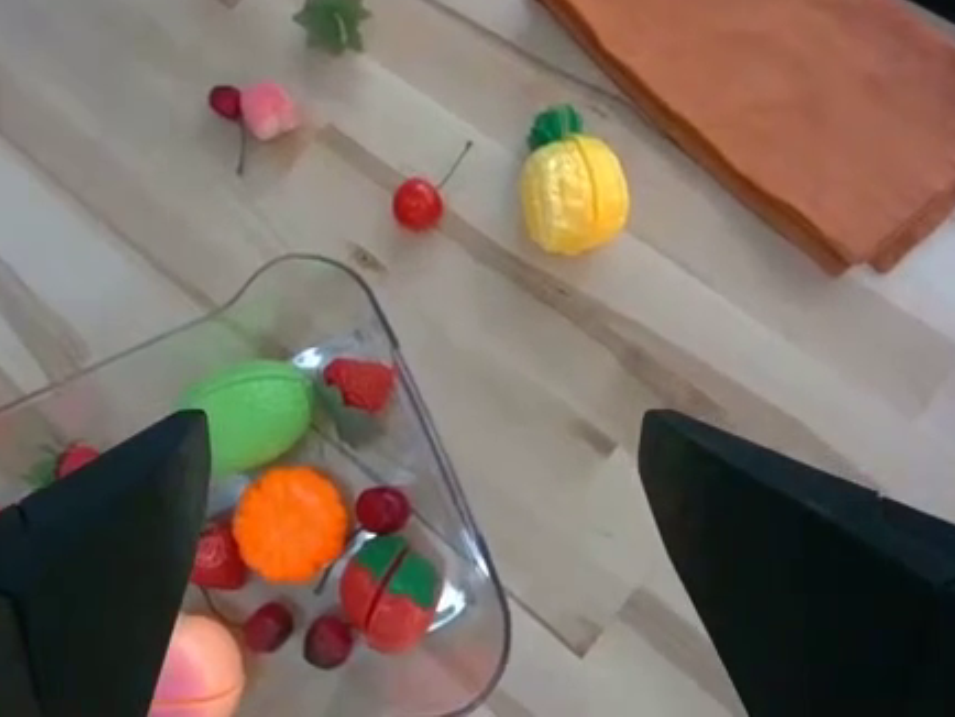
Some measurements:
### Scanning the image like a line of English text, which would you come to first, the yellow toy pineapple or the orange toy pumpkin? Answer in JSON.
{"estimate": "the orange toy pumpkin"}

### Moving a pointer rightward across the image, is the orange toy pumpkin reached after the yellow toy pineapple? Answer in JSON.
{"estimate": "no"}

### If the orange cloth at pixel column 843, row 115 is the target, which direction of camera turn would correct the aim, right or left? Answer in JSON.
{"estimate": "right"}

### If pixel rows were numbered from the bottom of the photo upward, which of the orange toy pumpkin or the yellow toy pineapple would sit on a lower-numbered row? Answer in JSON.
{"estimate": "the orange toy pumpkin"}

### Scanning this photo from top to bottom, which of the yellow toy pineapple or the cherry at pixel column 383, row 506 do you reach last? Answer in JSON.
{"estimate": "the cherry"}

